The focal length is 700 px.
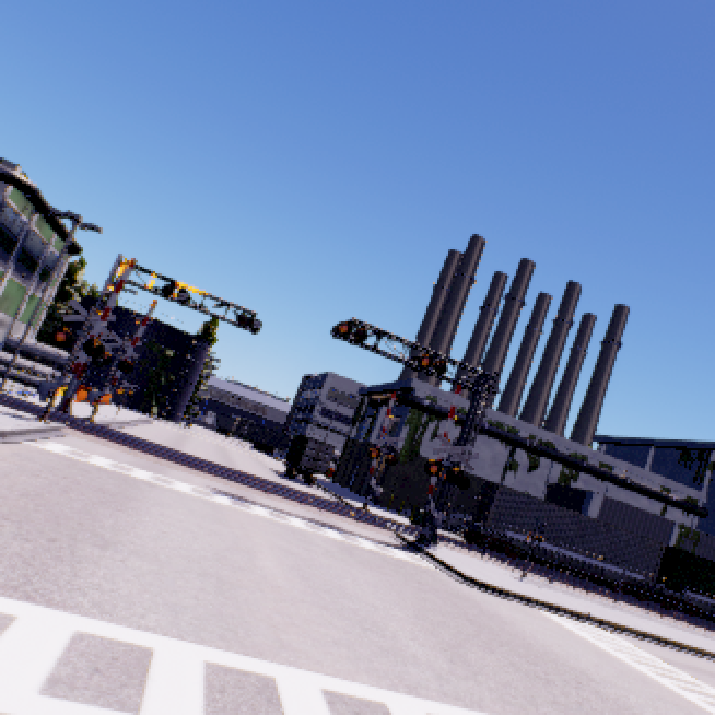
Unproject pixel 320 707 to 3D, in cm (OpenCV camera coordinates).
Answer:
(-36, 394, 779)

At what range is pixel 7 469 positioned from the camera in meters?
17.5

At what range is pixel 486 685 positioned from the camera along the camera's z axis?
10923 millimetres

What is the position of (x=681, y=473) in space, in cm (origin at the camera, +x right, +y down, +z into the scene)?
(3334, 1220, 6695)

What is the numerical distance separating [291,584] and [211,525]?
5.07m

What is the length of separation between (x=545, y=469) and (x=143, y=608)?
54250mm

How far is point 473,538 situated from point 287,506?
15.2 metres

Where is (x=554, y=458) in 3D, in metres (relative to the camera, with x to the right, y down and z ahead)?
(17.37, 9.05, 58.55)

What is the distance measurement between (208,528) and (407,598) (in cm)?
530

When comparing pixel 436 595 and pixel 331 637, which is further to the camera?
pixel 436 595

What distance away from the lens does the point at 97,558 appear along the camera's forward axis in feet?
37.8

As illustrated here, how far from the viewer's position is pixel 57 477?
1858 cm

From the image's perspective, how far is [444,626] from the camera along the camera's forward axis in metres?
14.9

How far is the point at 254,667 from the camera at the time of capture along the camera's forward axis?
27.8 ft

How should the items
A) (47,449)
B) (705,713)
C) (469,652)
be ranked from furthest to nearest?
(47,449)
(705,713)
(469,652)

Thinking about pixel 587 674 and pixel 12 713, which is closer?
pixel 12 713

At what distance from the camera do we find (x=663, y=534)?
5266 cm

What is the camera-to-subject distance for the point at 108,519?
15126 millimetres

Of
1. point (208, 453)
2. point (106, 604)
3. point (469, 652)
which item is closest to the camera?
point (106, 604)

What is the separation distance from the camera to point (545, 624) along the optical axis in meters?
20.3

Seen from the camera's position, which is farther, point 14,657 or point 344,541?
point 344,541

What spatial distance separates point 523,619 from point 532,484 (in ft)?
135

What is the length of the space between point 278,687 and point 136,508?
10562mm
